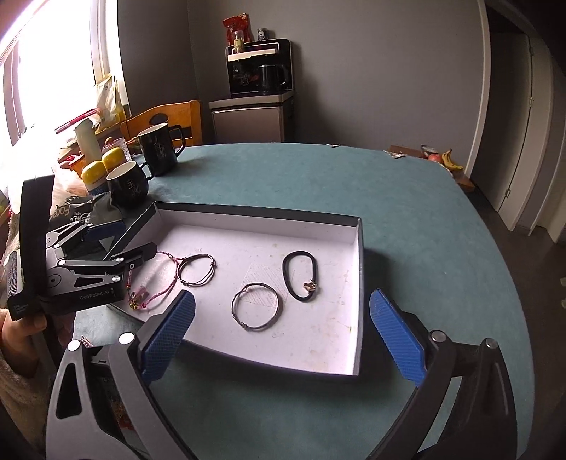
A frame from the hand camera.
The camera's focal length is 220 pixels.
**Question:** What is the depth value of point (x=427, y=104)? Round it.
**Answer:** 37 inches

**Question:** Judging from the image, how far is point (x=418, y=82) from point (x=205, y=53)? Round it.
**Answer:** 54 inches

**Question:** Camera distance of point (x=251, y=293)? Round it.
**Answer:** 8 inches

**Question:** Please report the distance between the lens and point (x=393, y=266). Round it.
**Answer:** 9 inches

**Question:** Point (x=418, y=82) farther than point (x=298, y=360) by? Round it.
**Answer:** 28 inches

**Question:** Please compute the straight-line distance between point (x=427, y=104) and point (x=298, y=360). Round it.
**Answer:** 58 inches

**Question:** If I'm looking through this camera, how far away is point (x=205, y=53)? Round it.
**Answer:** 40 inches

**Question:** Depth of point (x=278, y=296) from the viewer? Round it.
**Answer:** 8 inches

